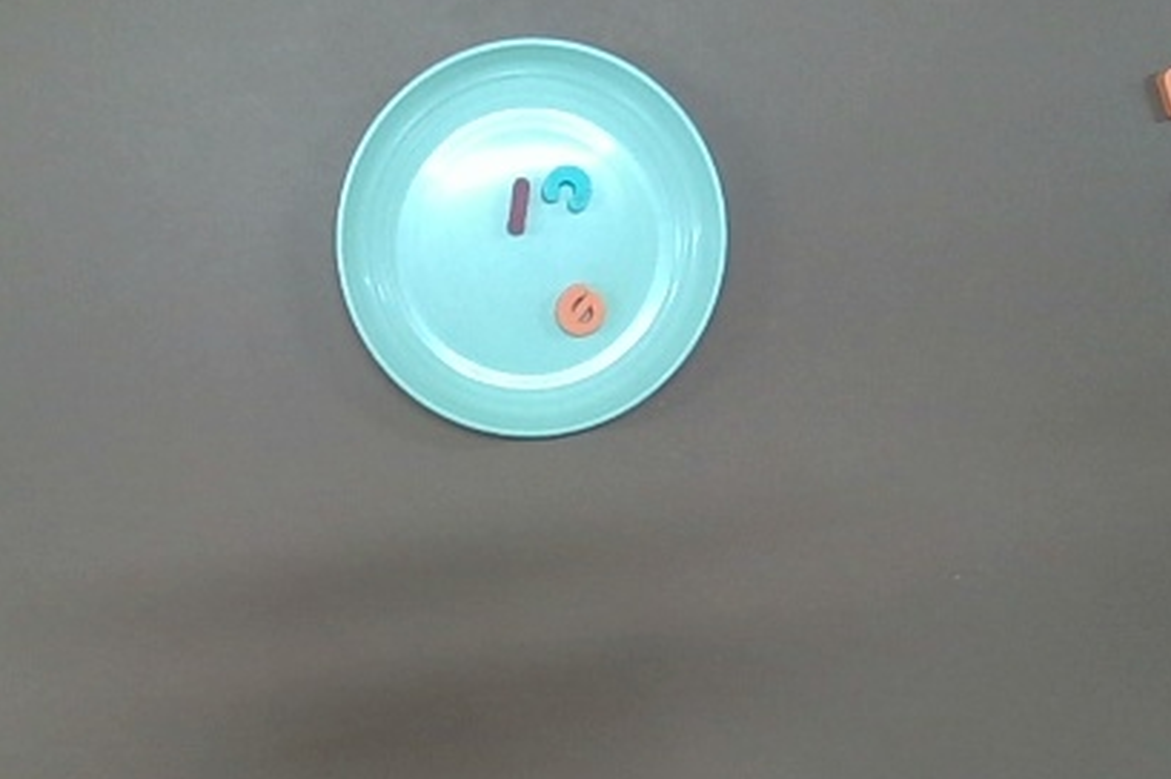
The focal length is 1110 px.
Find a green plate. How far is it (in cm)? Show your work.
Position in the image: (428, 316)
Edge pixels: (532, 41), (532, 436)
Span in the image = 436 - 41 = 395 px
Actual span ≈ 19.7 cm
Distance = focal length × actual span / span in the image = 1110 × 19.7 / 395 = 55.4 cm
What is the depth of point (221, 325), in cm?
59.0
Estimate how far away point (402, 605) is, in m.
0.622
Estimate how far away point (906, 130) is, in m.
0.577
